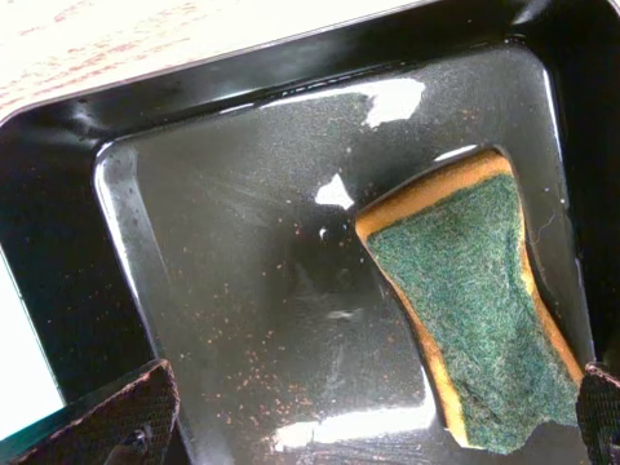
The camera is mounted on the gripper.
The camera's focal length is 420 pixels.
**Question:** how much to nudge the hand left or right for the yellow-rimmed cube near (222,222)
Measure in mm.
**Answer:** No yellow-rimmed cube in this image.

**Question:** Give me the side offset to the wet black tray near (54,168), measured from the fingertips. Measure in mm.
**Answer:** 107 to the left

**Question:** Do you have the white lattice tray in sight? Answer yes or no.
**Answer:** No.

